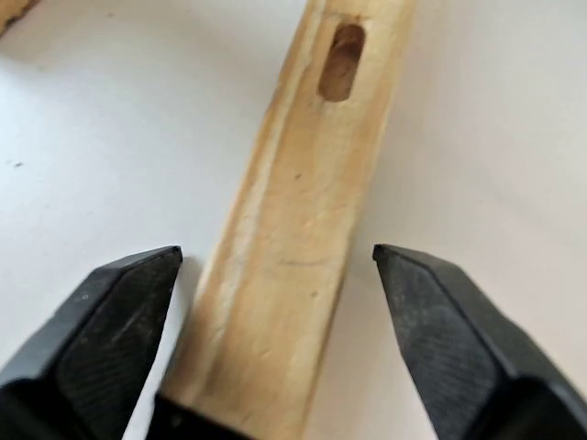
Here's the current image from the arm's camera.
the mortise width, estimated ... 1.1 cm.
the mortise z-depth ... 9.7 cm.
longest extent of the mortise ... 2.9 cm.
